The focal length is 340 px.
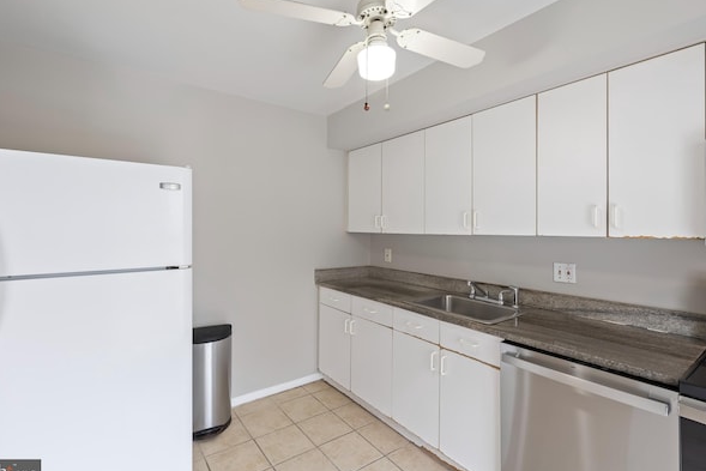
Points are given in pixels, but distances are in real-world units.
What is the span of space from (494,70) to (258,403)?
2.84 m

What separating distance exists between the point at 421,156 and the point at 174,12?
5.64ft

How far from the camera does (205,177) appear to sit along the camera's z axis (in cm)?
247

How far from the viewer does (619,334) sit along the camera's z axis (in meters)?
1.65

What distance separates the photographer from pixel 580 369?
141 centimetres

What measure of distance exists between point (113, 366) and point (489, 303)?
2.15 meters

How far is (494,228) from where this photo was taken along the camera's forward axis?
206 cm

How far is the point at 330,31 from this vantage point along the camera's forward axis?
175 cm

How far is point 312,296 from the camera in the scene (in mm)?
3062

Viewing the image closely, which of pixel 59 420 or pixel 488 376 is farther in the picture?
pixel 488 376

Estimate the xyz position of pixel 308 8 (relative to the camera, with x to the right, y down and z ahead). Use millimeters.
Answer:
(-156, -789, 1152)

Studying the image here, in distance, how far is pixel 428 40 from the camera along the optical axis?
1299mm

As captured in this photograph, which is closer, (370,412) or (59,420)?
(59,420)

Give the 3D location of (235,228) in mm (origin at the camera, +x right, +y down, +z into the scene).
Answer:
(-928, -58, 2611)

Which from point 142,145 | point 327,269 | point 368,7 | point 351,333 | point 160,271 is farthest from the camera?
point 327,269

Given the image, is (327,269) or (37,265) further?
(327,269)

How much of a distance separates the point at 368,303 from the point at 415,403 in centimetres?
71

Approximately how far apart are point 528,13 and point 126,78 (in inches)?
94.5

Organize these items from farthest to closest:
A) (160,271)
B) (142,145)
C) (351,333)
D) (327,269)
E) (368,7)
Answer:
(327,269), (351,333), (142,145), (160,271), (368,7)

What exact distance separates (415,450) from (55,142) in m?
2.91

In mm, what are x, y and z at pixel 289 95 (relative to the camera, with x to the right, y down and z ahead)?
(-501, -1102, 2601)

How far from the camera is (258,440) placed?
223 cm

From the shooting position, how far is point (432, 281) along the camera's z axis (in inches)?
111
